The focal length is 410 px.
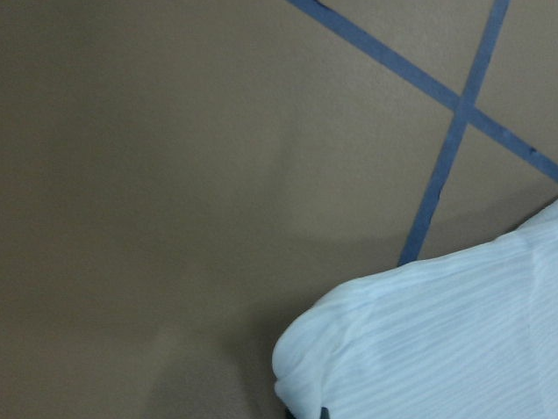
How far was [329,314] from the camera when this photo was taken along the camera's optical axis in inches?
6.75

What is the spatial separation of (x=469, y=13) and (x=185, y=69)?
0.159 metres

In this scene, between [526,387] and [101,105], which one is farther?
[526,387]

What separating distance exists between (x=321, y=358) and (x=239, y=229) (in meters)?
0.066

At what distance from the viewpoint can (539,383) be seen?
22.6cm

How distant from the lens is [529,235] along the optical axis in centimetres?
22.2

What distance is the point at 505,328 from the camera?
0.218 m

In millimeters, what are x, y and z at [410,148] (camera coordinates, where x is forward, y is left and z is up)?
(211, -68, 31)

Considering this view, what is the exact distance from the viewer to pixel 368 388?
191 millimetres

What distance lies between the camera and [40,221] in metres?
0.160

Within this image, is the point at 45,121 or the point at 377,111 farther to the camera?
the point at 377,111

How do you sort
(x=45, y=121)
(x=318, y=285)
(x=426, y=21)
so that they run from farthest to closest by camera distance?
(x=426, y=21) > (x=318, y=285) > (x=45, y=121)

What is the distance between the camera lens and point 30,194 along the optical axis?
15.9 centimetres

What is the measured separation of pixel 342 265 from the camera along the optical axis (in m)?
0.198

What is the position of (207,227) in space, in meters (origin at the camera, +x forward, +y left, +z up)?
(0.179, 0.031, -0.008)

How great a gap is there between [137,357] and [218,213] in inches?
2.69

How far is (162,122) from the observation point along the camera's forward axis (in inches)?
6.88

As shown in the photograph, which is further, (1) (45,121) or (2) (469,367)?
(2) (469,367)

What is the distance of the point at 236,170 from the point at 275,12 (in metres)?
0.076

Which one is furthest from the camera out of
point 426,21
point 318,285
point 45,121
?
point 426,21

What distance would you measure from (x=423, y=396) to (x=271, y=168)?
0.444 ft

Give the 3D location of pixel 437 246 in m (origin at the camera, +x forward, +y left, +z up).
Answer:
(0.214, -0.083, -0.019)
